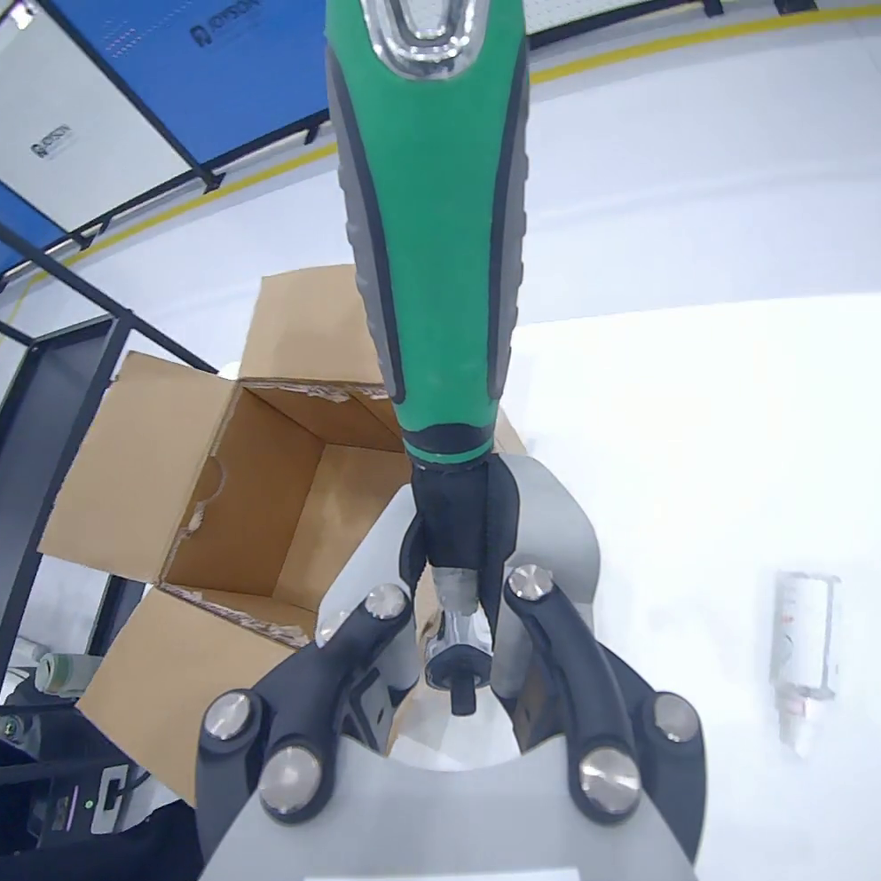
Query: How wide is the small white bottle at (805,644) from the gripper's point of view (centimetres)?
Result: 4.9 cm
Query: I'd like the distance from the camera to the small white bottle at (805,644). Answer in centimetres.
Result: 31.7 cm
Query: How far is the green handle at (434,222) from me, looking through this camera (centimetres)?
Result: 6.0 cm
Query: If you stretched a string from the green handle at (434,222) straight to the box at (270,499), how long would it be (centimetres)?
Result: 51.1 cm
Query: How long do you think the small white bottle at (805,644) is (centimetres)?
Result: 14.0 cm
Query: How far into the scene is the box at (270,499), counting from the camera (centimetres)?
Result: 50.9 cm
